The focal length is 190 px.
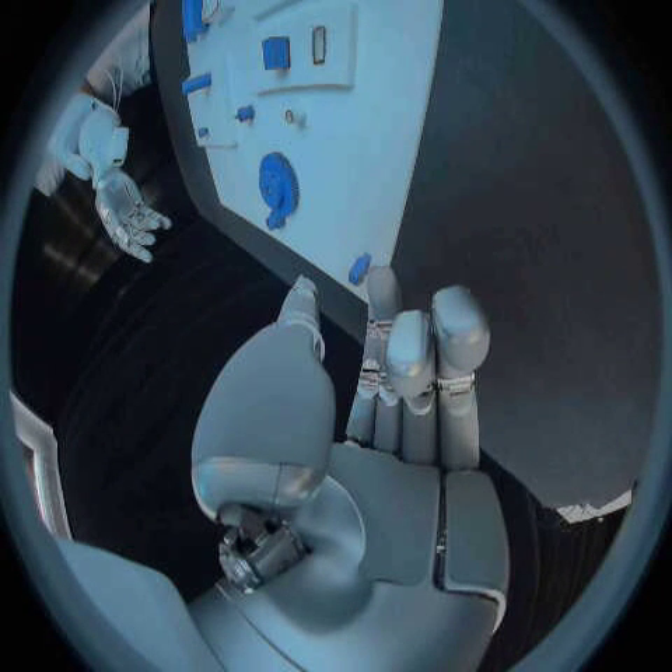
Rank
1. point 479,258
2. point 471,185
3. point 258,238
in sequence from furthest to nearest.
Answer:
point 258,238 > point 479,258 > point 471,185

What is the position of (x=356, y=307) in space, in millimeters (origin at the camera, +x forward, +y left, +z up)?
(239, -23, 29)

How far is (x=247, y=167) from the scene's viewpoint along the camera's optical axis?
0.198m

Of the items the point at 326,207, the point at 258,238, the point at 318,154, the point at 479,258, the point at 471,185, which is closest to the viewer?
the point at 471,185

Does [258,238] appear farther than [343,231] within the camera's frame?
Yes

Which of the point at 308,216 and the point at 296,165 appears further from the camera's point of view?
the point at 308,216

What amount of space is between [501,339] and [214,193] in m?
0.500

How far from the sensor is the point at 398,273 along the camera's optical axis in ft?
0.542

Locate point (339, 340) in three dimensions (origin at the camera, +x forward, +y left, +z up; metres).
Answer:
(0.292, -0.002, -0.006)

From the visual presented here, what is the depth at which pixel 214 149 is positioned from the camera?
0.679ft

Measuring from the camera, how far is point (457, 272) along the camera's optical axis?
0.127 m

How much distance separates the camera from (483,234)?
3.91 inches

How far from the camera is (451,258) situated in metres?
0.125

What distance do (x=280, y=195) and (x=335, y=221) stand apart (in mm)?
65

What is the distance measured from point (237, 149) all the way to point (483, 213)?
28.1cm

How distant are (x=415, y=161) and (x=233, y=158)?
251 mm

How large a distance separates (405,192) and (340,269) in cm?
10.7

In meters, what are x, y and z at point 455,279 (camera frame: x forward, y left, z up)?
(0.131, -0.093, 0.036)

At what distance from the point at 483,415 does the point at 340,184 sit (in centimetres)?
26.0

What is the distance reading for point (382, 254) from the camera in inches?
6.45

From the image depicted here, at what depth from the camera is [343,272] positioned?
0.211 metres

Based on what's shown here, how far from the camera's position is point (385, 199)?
0.130 m

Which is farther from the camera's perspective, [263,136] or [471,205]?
[263,136]
